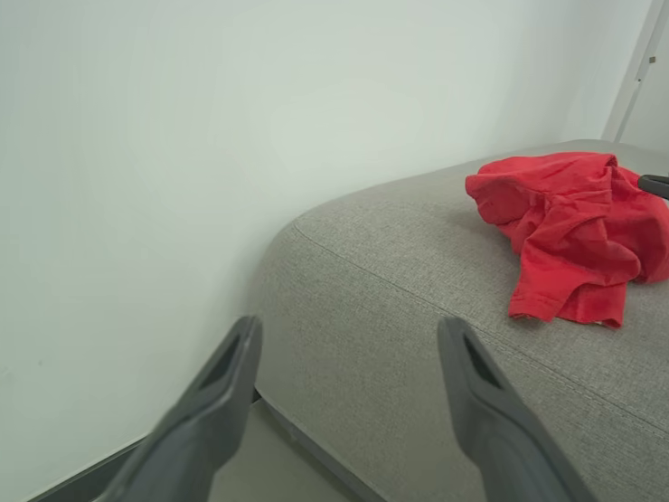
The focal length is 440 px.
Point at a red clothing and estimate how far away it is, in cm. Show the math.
Position in the image: (596, 234)
Opposite edges: (560, 153), (619, 326)
Span in pixels = sqrt((619 - 560)**2 + (326 - 153)**2) = 183 px
Actual span ~ 14.7 cm
Distance from the camera = focal length * actual span / span in pixels = 440 * 14.7 / 183 = 35.3 cm
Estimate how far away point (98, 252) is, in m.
0.396
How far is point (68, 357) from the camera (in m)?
0.421
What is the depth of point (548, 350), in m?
0.330
